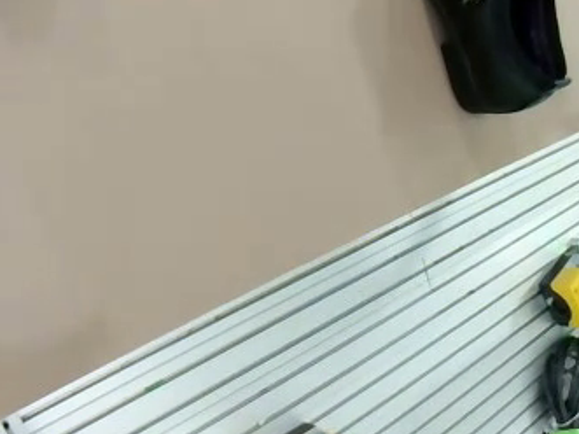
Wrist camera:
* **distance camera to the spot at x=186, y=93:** 441 mm
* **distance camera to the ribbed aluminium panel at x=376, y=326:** 702 mm
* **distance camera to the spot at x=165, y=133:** 433 mm
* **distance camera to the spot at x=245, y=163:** 466 mm
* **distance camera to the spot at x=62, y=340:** 395 mm
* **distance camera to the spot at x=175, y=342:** 583 mm
